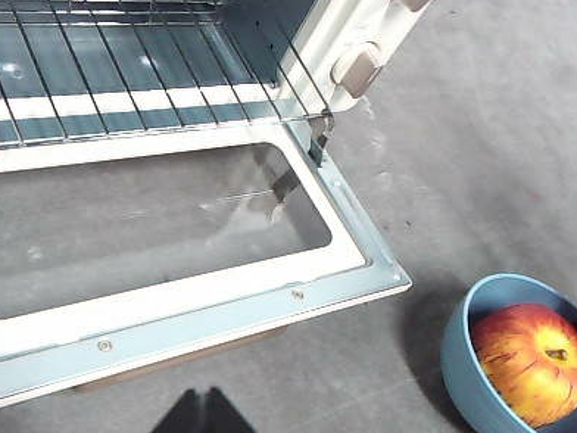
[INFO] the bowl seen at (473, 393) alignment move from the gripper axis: right 0.16 m, down 0.15 m
